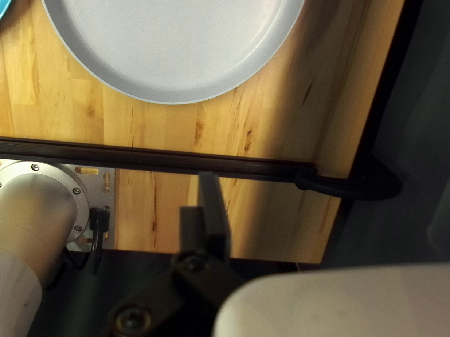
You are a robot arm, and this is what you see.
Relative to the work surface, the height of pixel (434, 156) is 3.9 centimeters.
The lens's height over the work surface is 42.7 centimeters.
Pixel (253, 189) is 0.0 centimeters above the work surface.
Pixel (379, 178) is 1.9 centimeters above the work surface.
